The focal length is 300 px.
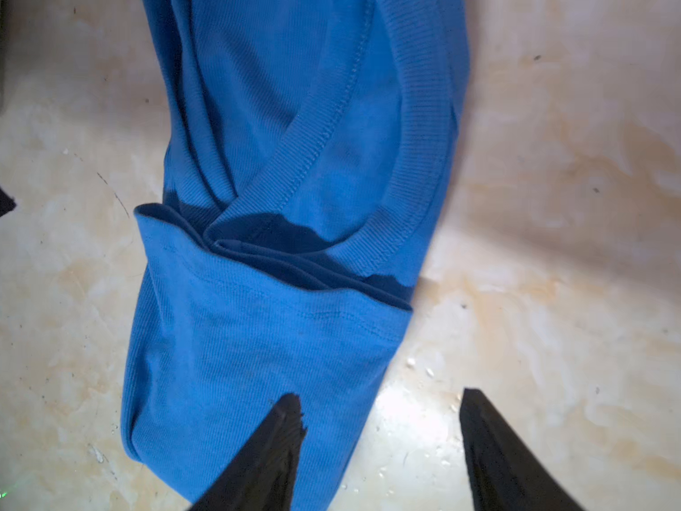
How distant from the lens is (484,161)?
145mm

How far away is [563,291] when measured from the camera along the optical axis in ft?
0.445

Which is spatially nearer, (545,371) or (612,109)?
(612,109)

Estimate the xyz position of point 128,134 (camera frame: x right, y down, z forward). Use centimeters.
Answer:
(-15.9, -8.6, 24.8)

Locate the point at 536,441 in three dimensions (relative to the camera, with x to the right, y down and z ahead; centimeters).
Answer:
(10.3, 9.1, 14.8)

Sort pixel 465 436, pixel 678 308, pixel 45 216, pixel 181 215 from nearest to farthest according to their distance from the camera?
pixel 465 436 → pixel 678 308 → pixel 181 215 → pixel 45 216

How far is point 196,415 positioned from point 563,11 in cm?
28.3

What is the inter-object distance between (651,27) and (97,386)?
1.433ft

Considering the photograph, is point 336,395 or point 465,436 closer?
point 465,436

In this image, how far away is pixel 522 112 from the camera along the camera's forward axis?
13.5 centimetres

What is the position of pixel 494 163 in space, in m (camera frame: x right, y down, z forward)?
(0.079, -0.044, 0.143)

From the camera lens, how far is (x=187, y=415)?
203 millimetres

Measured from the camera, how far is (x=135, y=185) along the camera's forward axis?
250mm

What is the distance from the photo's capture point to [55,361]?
1.040 ft

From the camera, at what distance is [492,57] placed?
0.138 metres

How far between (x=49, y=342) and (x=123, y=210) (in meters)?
0.158

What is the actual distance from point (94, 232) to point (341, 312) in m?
0.237

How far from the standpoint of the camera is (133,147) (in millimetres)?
247

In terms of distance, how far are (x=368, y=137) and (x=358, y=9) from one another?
0.061 m

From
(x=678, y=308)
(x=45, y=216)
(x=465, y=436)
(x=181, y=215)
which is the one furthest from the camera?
(x=45, y=216)

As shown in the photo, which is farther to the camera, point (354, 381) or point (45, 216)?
point (45, 216)

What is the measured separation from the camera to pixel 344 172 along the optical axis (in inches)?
6.48

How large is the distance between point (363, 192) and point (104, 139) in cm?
22.5
